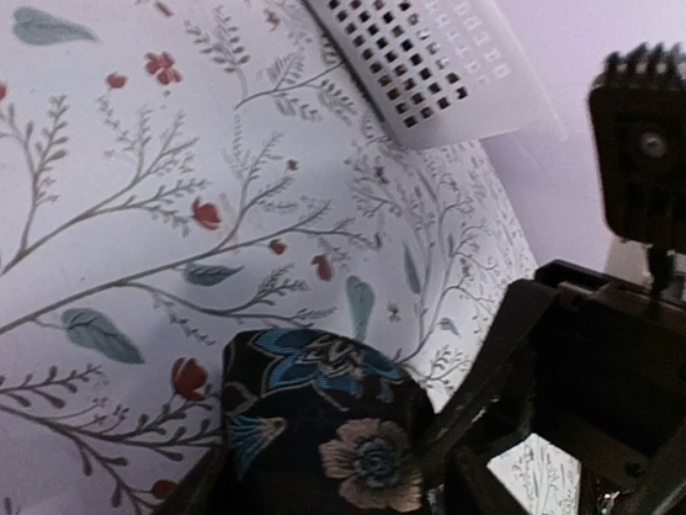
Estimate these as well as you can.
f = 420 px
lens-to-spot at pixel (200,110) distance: 144 mm.
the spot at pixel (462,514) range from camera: 79 mm.
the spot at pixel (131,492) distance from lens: 79 mm.
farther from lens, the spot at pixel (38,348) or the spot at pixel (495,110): The spot at pixel (495,110).
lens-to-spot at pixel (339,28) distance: 248 mm.
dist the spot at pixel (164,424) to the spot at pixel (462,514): 75 mm.
